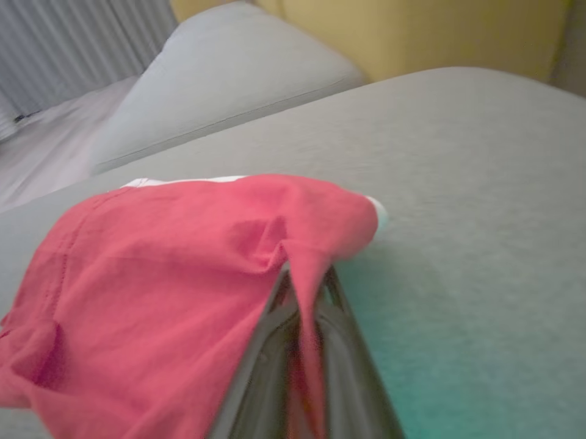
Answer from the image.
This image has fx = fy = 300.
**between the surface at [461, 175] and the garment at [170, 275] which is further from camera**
the surface at [461, 175]

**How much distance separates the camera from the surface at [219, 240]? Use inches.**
4.3in

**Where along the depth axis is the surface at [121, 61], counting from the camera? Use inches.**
125.1in

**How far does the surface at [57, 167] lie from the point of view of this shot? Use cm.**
169.2cm

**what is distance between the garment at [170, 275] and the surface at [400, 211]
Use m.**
0.138m

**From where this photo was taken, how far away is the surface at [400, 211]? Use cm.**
18.8cm

